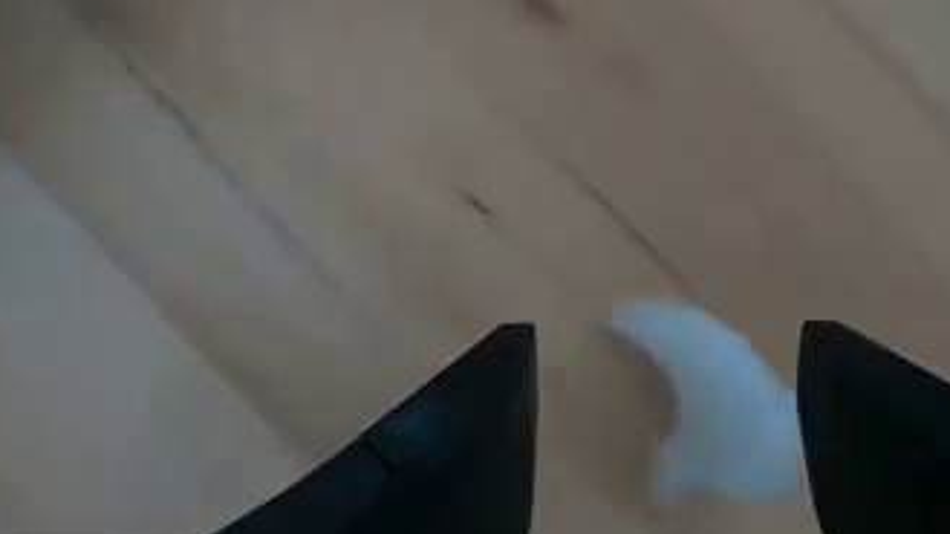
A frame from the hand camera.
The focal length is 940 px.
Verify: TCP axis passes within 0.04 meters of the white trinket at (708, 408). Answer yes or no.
Yes

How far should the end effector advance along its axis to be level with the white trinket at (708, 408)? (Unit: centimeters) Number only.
1.7

